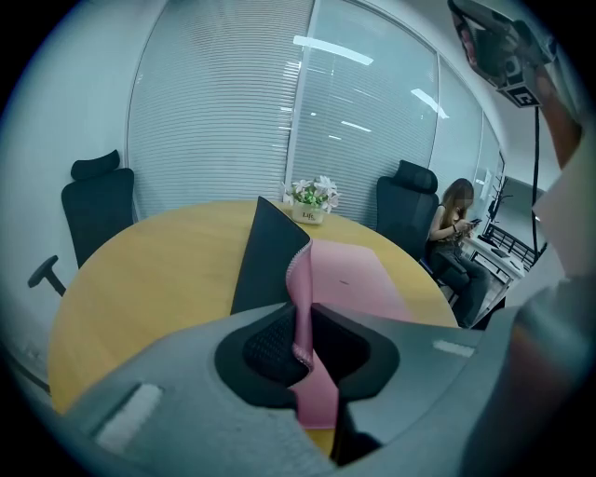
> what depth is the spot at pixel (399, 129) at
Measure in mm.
About 700 mm.
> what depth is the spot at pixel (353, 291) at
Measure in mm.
About 255 mm.
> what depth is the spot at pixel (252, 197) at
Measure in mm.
About 793 mm.
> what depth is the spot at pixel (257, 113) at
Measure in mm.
About 583 mm.
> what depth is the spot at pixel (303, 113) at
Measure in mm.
About 617 mm.
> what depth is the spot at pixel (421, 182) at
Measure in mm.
About 765 mm.
